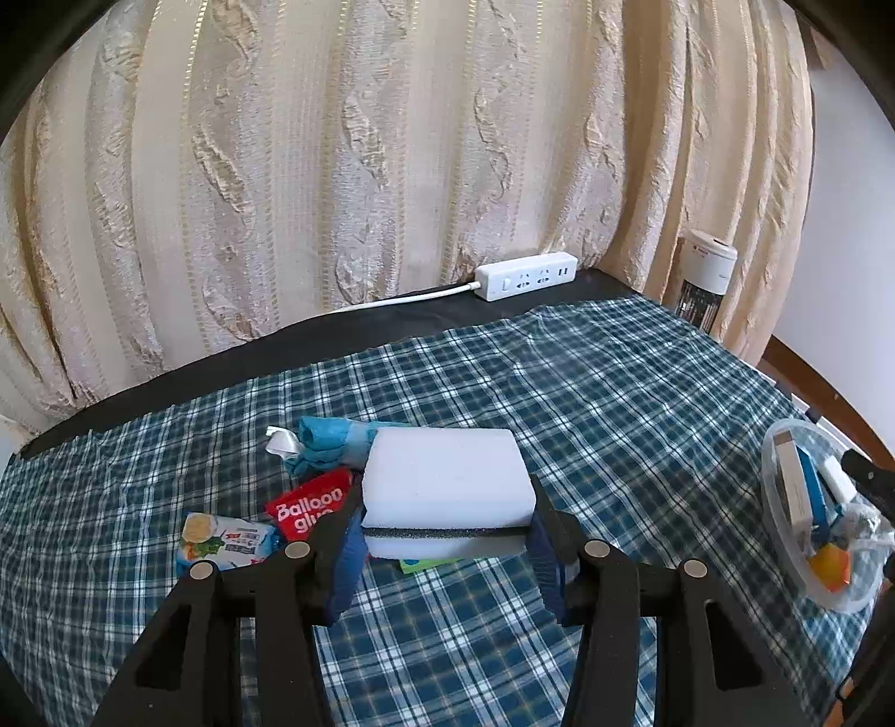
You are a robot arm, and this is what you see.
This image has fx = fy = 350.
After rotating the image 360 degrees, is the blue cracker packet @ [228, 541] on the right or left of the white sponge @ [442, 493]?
Left.

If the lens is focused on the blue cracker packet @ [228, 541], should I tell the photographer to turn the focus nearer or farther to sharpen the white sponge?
Nearer.

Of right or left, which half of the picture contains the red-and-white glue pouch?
Left.

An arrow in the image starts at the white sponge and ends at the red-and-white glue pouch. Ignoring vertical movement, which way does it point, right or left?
Left.

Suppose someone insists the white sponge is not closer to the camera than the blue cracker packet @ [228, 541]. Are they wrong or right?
Wrong.

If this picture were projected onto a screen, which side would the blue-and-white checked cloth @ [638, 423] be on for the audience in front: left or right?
Right.

